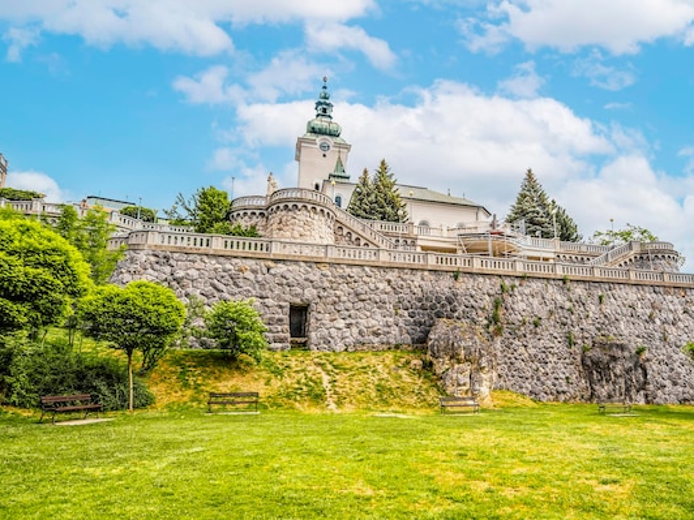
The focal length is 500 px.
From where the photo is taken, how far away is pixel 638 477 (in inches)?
299

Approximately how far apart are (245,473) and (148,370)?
35.8 ft

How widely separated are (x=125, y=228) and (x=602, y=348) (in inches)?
1072

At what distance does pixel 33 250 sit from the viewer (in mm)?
11701

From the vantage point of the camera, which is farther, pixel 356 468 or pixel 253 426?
pixel 253 426

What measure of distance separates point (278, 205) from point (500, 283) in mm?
15225

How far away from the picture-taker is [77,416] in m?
14.1

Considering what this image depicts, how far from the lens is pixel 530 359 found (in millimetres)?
22881

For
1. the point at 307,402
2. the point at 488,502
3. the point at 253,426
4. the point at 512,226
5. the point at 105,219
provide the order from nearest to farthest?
the point at 488,502, the point at 253,426, the point at 307,402, the point at 105,219, the point at 512,226

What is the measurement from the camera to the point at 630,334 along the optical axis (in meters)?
24.6

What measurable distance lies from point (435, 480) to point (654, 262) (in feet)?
115

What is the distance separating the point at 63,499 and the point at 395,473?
4.53 meters

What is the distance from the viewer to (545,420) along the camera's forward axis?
14.8 m

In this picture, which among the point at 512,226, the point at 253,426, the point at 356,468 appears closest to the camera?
the point at 356,468

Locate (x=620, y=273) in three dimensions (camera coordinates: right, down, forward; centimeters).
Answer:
(1435, 68, 2571)

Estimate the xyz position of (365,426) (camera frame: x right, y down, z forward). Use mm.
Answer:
(478, 4169, 12499)

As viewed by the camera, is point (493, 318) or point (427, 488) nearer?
point (427, 488)

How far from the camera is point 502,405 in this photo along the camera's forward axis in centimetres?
1952

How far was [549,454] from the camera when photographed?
30.2ft

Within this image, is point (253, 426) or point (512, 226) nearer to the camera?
point (253, 426)

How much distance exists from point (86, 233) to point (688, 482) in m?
21.0

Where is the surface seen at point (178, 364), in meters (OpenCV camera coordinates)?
(-6.04, 3.74, 18.21)

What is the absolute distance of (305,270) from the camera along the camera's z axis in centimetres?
2253
